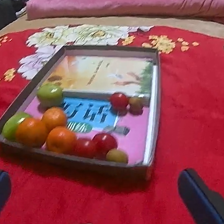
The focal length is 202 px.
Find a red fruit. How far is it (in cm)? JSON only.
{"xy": [118, 101], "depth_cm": 30.6}
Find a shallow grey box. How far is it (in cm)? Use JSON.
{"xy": [155, 112], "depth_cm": 27.9}
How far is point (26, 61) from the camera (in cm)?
47.7
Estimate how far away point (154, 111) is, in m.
0.301
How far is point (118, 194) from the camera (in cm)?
21.6
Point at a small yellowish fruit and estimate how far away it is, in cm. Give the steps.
Location: (117, 156)
Opposite edges: (105, 154), (127, 157)
Span in the image = √((127 - 105)² + (157 - 154)²) = 22 px
Physical span ≈ 2.5 cm
Depth = focal length × physical span / span in the image = 202 × 2.5 / 22 = 23.0 cm
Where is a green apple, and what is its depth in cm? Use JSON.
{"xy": [11, 125], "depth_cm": 26.6}
